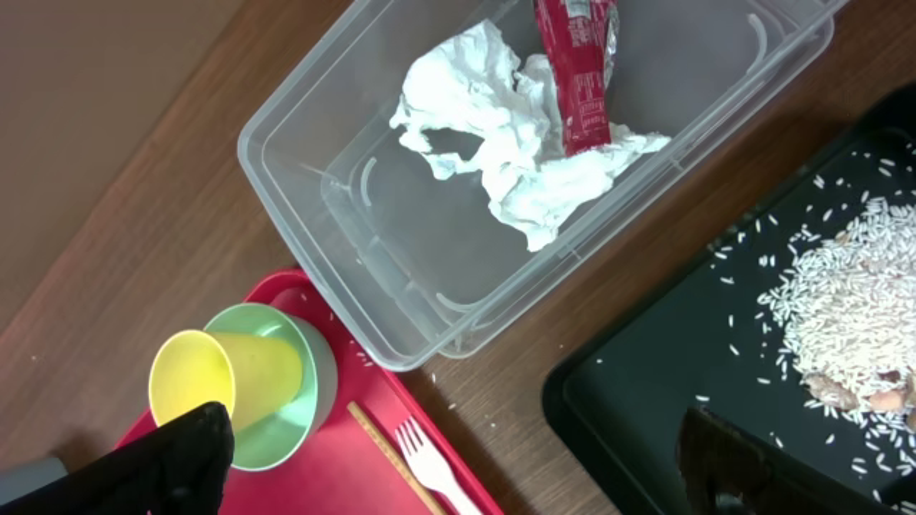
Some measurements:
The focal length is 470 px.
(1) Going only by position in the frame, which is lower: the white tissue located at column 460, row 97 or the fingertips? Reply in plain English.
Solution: The fingertips are lower in the frame.
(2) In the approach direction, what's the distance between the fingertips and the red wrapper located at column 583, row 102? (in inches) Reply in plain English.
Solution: The approach depth from the fingertips to the red wrapper located at column 583, row 102 is about 8.8 inches.
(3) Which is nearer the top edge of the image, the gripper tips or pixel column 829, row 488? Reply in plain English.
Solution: The gripper tips are nearer the top of the image than pixel column 829, row 488.
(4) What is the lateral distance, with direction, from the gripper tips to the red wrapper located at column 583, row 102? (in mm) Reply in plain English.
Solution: The arm's lateral step to align the jaws with the red wrapper located at column 583, row 102 is 77 millimeters right.
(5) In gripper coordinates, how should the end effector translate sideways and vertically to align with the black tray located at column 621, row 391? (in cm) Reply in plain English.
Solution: To line the gripper up with the black tray located at column 621, row 391 in its own frame, it should move 10.6 centimeters right and 13.0 centimeters down.
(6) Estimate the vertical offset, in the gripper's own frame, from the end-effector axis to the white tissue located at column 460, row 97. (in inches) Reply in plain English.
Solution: The TCP, moving up or down in the gripper's own frame to center on the white tissue located at column 460, row 97, needs to go 1.6 inches up.
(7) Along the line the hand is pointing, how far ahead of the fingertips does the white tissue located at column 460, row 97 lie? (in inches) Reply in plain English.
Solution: Along the tool axis, the white tissue located at column 460, row 97 sits beyond the tool tip by 9.0 inches.
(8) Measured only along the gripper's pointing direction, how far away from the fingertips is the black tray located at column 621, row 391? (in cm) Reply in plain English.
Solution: Ignoring sideways offset, the black tray located at column 621, row 391 is ahead of the fingertips along the gripper's axis by 16.2 centimeters.
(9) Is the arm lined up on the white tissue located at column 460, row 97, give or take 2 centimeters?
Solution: no
